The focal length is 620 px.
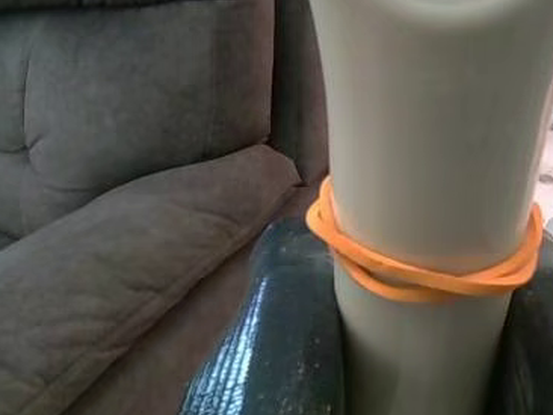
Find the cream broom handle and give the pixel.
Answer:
(435, 221)

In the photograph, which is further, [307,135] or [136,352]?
[307,135]

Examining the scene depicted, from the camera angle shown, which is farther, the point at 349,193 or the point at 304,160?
the point at 304,160

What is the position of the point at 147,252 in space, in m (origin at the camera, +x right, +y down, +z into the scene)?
(-0.123, 0.043, 0.616)

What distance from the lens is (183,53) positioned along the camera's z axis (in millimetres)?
725

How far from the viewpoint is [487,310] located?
63mm

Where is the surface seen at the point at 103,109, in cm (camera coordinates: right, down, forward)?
(-21.0, -12.1, 79.1)

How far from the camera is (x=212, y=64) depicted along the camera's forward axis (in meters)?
0.724

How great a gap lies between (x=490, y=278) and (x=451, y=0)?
1.37 inches

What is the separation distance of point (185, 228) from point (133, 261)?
71 mm

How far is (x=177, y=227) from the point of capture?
0.651m

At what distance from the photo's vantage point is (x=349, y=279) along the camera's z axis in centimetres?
6.4

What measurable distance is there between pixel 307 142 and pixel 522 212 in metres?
0.772

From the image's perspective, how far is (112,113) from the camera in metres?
0.783

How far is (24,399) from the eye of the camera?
1.643 feet

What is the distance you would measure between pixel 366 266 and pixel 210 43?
2.265 ft

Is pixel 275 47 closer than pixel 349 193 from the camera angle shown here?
No

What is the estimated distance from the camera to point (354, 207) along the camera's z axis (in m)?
0.060
